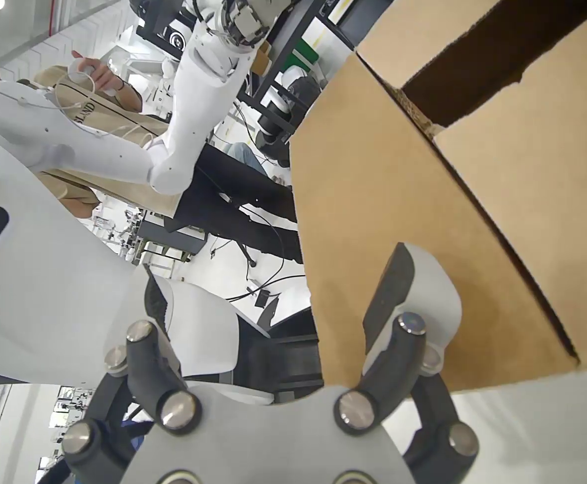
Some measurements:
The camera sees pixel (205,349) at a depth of 45 centimetres.
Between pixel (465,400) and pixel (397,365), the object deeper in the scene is pixel (465,400).
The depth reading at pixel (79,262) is 29 centimetres.
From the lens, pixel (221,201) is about 106 centimetres away.
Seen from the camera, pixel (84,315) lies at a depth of 29 centimetres.
